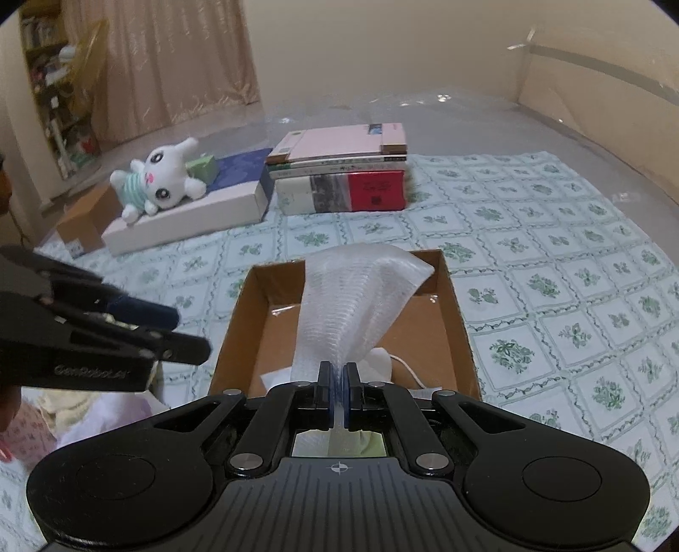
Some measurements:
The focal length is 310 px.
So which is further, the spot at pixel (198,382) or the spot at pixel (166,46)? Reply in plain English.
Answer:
It would be the spot at pixel (166,46).
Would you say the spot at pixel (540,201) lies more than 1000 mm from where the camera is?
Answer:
no
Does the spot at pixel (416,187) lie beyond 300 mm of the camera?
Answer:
yes
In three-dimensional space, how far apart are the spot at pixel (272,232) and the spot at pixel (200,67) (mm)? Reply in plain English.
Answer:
About 1852 mm, straight-line.
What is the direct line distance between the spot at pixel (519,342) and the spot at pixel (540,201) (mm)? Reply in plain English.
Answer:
Close to 371 mm.
